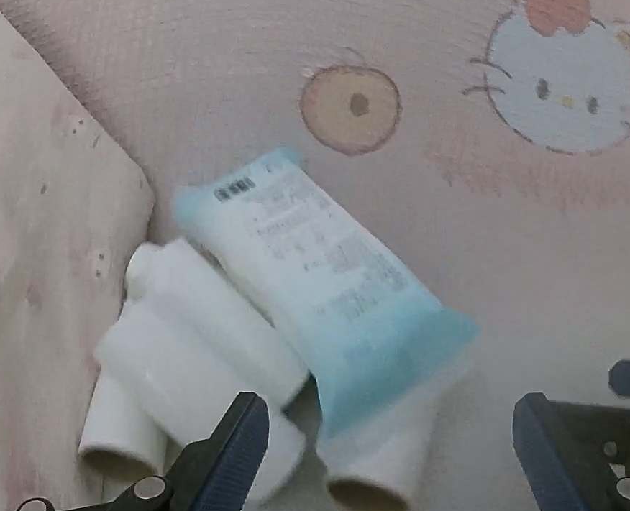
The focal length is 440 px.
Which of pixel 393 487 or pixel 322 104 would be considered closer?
pixel 393 487

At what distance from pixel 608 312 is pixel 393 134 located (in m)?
0.24

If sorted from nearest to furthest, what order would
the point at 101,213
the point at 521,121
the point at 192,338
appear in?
the point at 192,338, the point at 101,213, the point at 521,121

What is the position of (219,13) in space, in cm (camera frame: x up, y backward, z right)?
(16.4, -26.5, -7.1)

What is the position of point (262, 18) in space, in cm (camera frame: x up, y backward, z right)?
(16.0, -26.8, -4.2)

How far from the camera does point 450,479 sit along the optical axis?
216mm

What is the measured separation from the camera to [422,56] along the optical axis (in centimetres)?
28.6

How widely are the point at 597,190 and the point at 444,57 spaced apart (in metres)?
0.19

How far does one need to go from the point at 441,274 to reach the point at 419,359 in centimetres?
14.4

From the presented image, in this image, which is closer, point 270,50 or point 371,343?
point 371,343

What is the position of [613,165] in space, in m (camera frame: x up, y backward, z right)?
(0.088, -0.331, 0.266)

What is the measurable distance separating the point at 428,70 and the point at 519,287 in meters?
0.19

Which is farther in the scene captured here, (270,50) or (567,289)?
(567,289)

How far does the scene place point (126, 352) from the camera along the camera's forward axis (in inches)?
6.79

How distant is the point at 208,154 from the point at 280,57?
0.08m

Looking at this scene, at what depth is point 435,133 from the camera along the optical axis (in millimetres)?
305

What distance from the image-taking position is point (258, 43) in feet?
0.90

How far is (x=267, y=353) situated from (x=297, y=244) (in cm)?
5.6

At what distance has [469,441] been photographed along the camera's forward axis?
23.6 cm

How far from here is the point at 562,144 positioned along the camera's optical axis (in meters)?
0.32

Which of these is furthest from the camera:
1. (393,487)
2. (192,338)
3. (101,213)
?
(101,213)

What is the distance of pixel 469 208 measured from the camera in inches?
12.76

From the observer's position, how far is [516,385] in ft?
0.89
